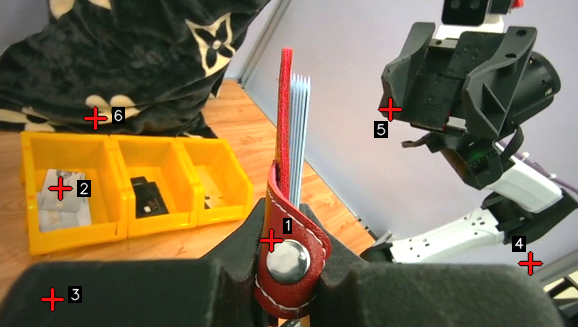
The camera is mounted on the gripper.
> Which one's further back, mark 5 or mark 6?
mark 6
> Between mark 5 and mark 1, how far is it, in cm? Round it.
24
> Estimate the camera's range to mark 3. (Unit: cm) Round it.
3
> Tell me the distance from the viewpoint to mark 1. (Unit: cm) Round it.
9
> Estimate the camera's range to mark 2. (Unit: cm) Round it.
51
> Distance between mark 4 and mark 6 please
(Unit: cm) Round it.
99
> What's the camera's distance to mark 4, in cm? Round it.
74
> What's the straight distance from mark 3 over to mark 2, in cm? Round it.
60
